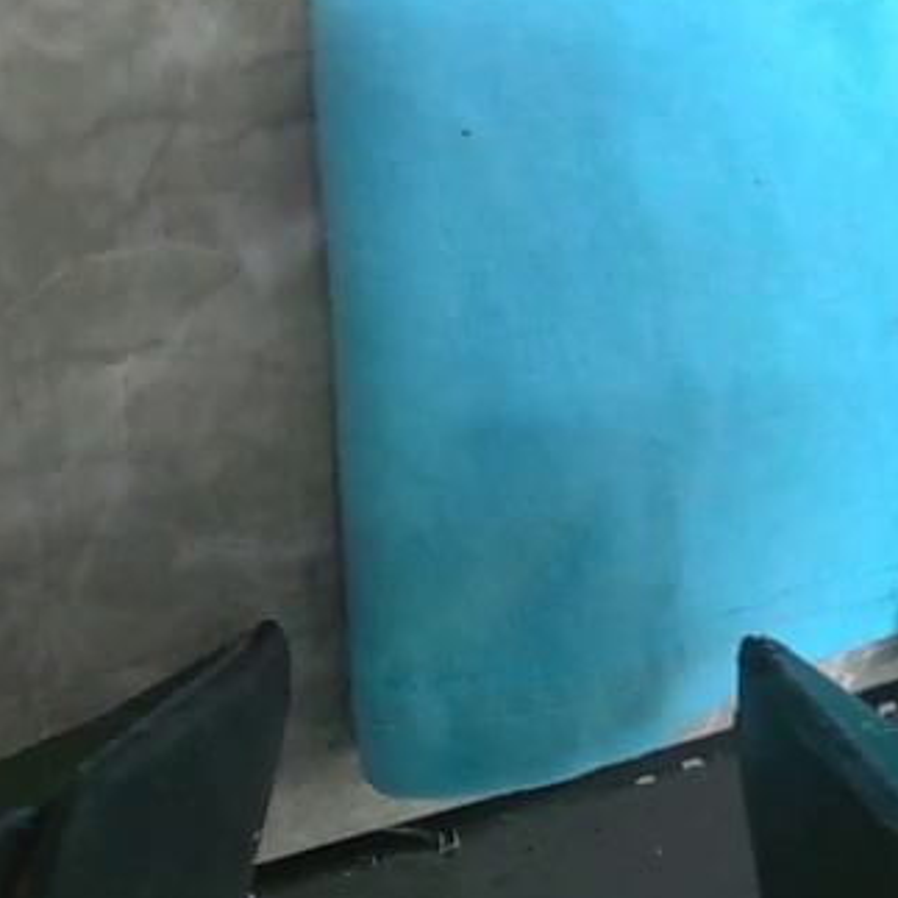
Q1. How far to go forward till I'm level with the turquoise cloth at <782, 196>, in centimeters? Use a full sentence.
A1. In the pointing direction, the distance still to close between the jaws and the turquoise cloth at <782, 196> is 6.1 cm.

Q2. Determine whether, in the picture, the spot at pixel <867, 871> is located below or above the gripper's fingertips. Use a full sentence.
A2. The spot at pixel <867, 871> appears below the gripper's fingertips in the picture.

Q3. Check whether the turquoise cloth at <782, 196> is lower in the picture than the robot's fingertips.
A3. No.

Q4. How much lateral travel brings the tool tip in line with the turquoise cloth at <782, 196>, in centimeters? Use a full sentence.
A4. The left/right gap between the gripper fingers and the turquoise cloth at <782, 196> measures 4.1 cm to the right.

